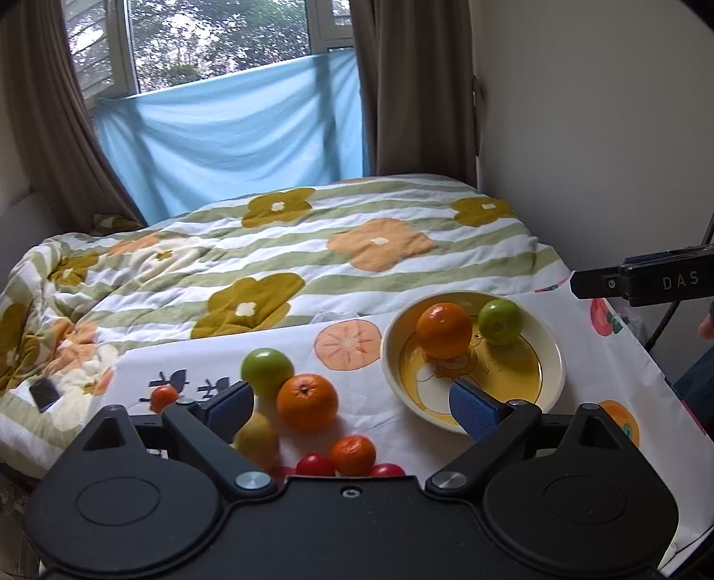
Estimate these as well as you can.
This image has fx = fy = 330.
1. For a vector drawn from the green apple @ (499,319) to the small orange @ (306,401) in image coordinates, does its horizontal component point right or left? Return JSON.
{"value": "left"}
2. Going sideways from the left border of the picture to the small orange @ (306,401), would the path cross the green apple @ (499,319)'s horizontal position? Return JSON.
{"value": "no"}
